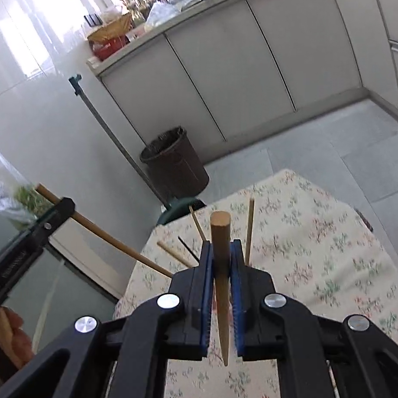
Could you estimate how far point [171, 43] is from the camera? around 108.3cm
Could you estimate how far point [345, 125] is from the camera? around 111.9cm
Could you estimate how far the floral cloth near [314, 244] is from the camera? around 48.9cm
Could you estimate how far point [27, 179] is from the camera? around 67.9cm
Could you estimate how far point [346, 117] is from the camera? around 115.5cm
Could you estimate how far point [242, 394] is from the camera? around 35.0cm
